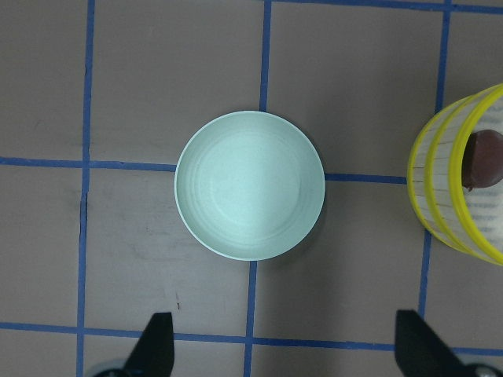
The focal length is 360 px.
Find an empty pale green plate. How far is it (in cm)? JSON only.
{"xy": [248, 195], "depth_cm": 50.8}
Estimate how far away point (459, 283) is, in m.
0.515
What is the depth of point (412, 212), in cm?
51.1
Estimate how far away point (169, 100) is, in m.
0.506
